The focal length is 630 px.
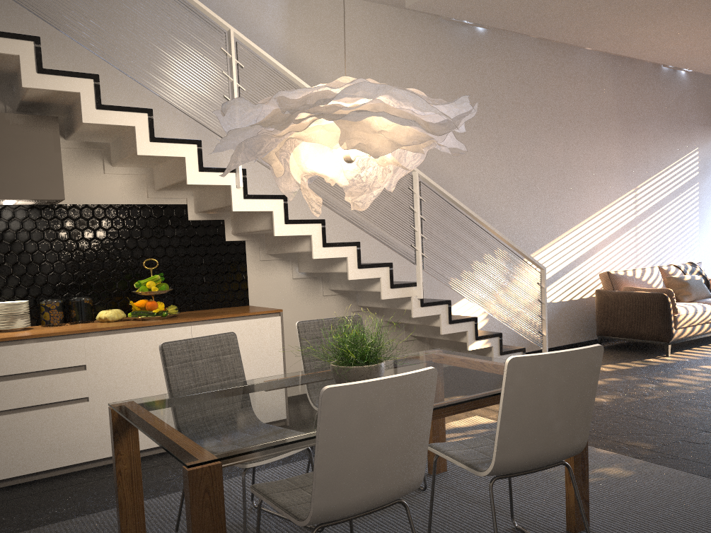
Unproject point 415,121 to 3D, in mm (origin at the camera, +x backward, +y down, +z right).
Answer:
(-2207, -501, 209)

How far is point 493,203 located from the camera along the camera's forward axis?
6.72 m

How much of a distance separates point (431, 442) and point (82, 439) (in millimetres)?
2171

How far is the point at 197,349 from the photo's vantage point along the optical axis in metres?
2.99

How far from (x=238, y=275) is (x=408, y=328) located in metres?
1.83

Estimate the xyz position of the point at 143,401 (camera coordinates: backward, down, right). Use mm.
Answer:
(-2568, 561, -877)

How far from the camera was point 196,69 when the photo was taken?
3.95 meters

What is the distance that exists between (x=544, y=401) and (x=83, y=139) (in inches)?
143

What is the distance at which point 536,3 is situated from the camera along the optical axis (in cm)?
575

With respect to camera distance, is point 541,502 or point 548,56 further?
point 548,56

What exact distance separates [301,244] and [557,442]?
2814 millimetres

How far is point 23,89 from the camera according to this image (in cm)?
379

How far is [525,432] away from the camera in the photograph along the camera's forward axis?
7.19 ft

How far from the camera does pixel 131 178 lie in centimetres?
464

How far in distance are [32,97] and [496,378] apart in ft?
10.5

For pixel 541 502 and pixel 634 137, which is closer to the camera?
pixel 541 502

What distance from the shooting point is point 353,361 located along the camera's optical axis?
2.58 metres

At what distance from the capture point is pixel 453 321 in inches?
204

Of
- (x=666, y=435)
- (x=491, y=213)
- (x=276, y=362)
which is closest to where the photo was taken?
(x=666, y=435)

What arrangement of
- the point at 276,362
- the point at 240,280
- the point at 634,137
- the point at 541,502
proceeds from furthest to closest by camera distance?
the point at 634,137 → the point at 240,280 → the point at 276,362 → the point at 541,502

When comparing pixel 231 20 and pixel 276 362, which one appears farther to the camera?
pixel 231 20

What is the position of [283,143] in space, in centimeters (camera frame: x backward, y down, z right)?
(-241, -47, -28)

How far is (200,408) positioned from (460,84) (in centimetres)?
499
